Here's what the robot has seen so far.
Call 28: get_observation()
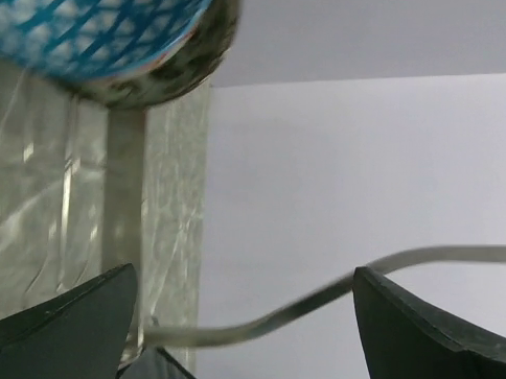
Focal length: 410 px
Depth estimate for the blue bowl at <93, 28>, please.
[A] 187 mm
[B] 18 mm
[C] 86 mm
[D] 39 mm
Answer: A
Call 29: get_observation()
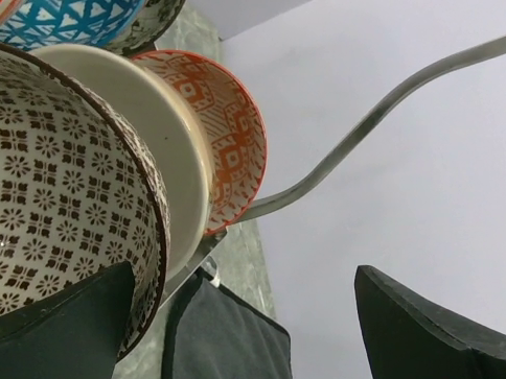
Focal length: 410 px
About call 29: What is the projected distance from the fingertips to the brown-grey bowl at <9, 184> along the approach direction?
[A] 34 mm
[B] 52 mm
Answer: A
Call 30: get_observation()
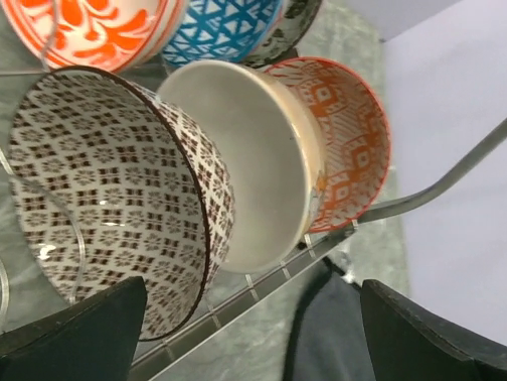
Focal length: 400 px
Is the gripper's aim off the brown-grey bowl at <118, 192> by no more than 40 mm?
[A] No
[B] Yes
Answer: A
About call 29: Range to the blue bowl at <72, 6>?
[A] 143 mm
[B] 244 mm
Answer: B
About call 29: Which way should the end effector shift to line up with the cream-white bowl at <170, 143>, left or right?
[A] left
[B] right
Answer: A
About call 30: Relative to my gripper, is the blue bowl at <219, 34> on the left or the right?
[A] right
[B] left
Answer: B
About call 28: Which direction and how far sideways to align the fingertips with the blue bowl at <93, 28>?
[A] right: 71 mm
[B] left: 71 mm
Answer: B
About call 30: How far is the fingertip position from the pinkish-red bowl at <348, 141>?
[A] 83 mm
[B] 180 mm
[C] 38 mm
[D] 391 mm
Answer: B
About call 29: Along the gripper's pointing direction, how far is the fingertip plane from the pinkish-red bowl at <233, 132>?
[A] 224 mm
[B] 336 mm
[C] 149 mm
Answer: C
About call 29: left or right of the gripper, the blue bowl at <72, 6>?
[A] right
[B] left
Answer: B
